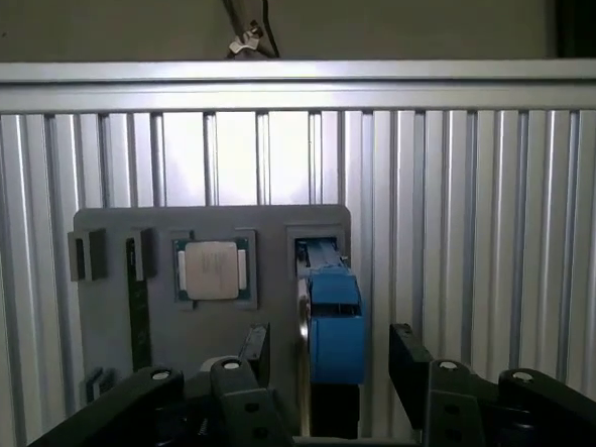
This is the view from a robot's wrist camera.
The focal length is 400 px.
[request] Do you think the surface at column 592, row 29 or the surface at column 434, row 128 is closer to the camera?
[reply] surface at column 434, row 128
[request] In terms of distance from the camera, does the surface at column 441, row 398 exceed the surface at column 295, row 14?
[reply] No.
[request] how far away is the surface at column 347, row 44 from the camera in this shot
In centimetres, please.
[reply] 106.1
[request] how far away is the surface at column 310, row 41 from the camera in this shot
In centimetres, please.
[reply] 105.9
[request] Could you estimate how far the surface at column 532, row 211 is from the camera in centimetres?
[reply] 30.8
